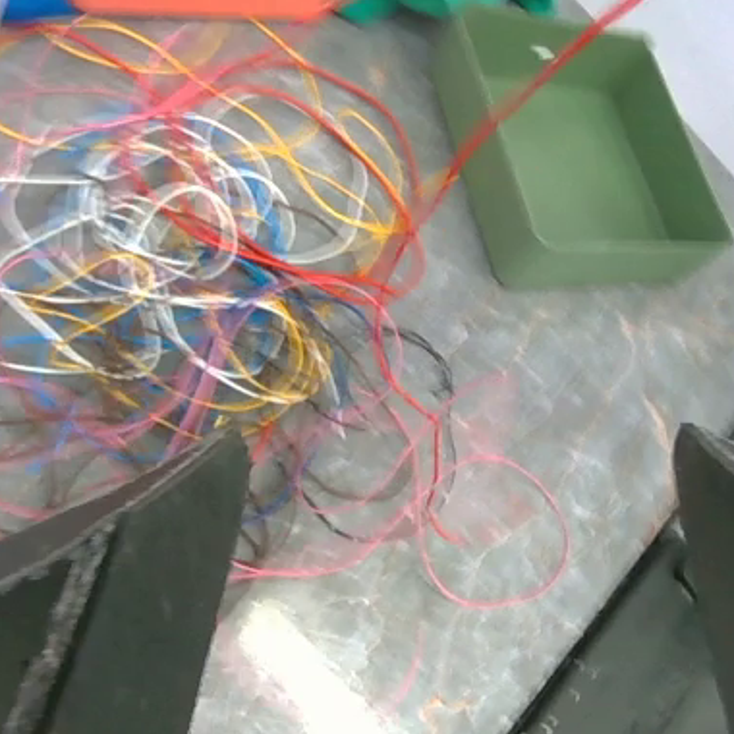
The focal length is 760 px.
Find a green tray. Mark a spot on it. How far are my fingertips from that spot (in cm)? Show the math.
Where the fingertips would meet: pixel (460, 449), depth: about 14.9 cm
Green tray: pixel (584, 178), depth: about 60.5 cm
Forward = object depth - fingertip depth = 60.5 - 14.9 = 45.6 cm
Right of the fingertips: about 9.4 cm
Down from the fingertips: about -15.9 cm
Straight-line distance = sqrt(forward^2 + right^2 + down^2) = sqrt(45.6^2 + 9.4^2 + (-15.9)^2) = 49.2 cm
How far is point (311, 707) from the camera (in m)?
0.358
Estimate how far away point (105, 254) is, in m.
0.405
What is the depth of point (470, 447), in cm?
45.7
